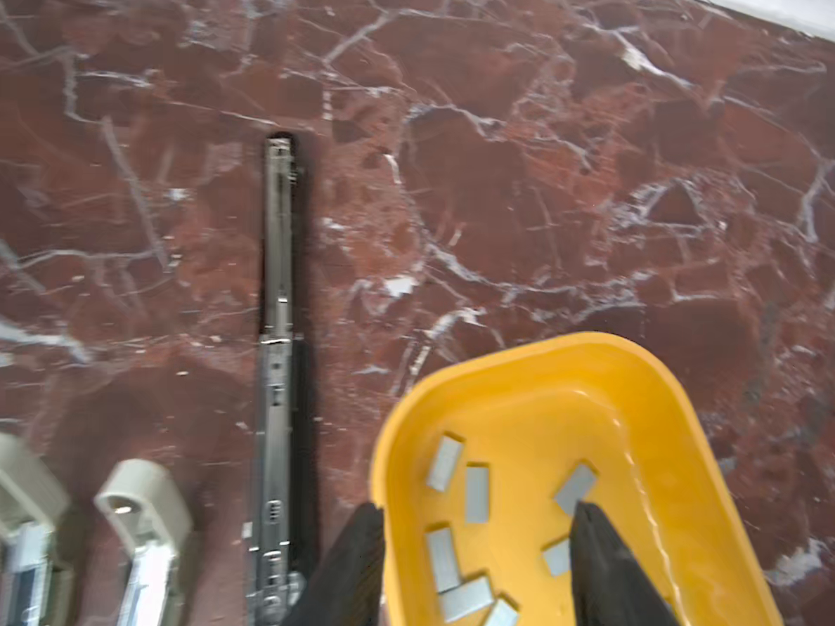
Q1. Tell me how far the end effector's fingertips are from the yellow tray near x=544, y=350. Measure in millimeters. Leave out the unit.
A1. 162

